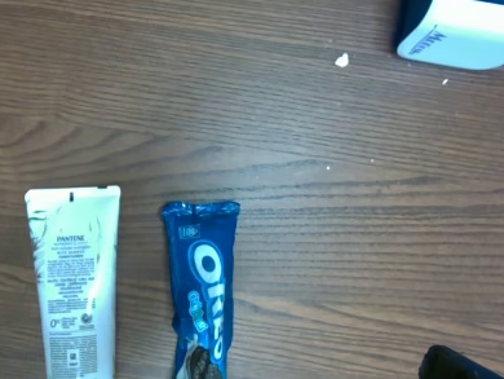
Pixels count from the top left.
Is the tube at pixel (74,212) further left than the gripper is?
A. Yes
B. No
A
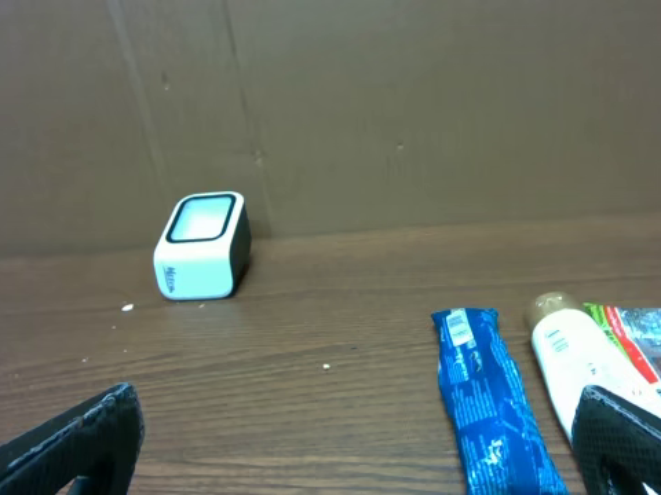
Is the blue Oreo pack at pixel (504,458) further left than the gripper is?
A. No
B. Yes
A
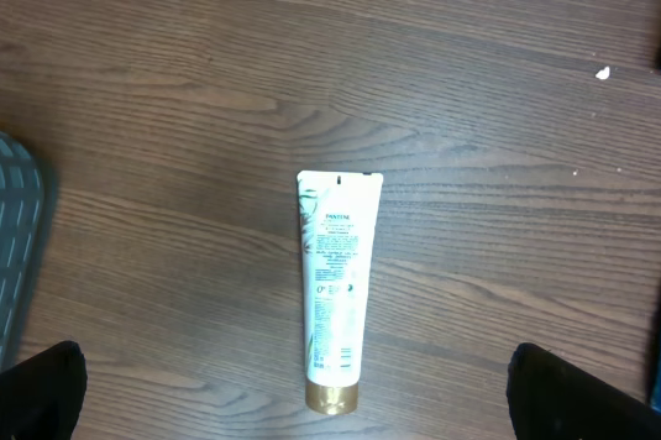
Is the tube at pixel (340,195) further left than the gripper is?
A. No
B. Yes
A
